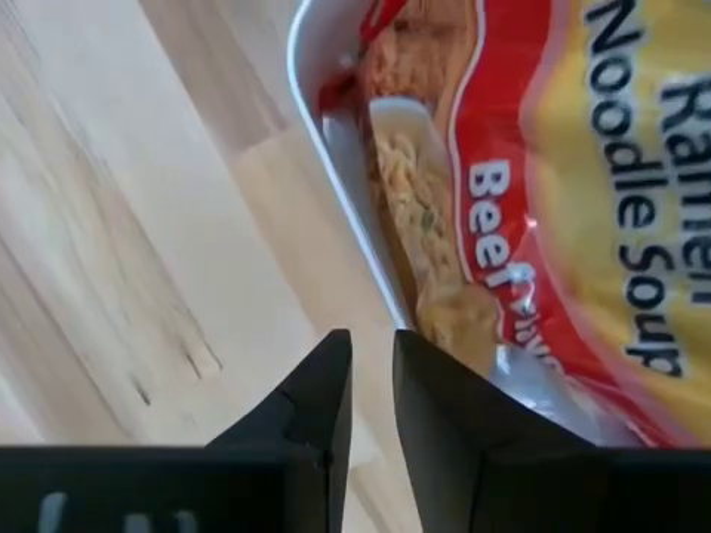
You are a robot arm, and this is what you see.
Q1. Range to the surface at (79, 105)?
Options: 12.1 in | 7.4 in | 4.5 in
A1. 7.4 in

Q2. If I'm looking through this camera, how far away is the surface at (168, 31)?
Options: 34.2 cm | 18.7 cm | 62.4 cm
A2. 18.7 cm

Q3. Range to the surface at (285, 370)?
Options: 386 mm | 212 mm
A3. 212 mm

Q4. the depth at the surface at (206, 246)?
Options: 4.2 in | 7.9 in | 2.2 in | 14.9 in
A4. 7.9 in

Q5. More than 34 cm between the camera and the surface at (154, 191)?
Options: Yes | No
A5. No

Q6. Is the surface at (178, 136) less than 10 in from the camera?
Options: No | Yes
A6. Yes

